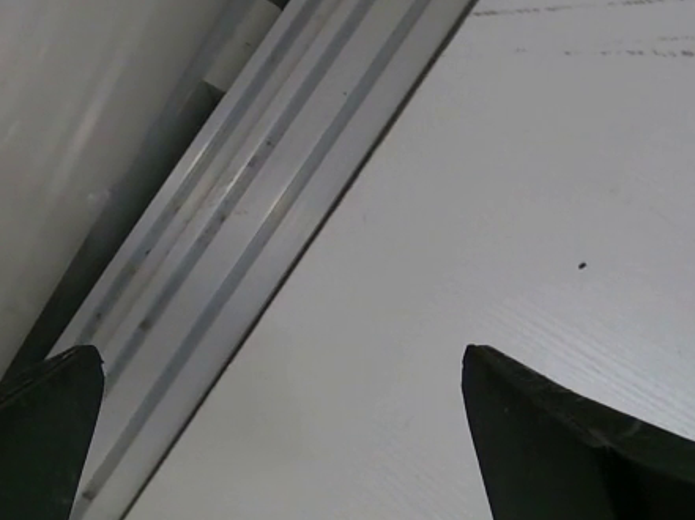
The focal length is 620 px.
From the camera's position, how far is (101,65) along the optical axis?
0.32 m

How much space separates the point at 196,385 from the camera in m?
0.36

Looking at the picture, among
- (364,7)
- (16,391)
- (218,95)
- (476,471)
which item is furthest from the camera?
(218,95)

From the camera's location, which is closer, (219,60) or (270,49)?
(270,49)

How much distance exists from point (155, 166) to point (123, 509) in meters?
0.23

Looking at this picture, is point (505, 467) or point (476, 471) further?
point (476, 471)

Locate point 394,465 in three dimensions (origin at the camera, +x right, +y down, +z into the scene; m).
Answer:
(0.026, 0.116, 0.345)

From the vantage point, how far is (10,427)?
0.328 ft

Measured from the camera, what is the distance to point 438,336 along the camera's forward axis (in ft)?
1.16

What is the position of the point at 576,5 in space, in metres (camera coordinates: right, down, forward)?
(0.134, -0.150, 0.380)

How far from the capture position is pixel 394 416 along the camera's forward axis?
349mm

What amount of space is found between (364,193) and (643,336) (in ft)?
0.58

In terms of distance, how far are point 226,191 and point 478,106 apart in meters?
0.16

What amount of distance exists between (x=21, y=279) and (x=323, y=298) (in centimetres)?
18.7

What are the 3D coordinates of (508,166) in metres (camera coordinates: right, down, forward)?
(0.092, -0.054, 0.368)

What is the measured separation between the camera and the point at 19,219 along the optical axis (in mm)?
327

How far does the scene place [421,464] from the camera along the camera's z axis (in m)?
0.34

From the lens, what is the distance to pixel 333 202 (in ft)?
1.22

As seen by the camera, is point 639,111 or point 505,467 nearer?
point 505,467

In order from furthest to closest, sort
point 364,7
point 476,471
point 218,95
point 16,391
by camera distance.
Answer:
1. point 218,95
2. point 364,7
3. point 476,471
4. point 16,391

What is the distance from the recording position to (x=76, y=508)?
35.4cm

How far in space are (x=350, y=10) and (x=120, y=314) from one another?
0.24 m

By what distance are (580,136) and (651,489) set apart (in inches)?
12.93
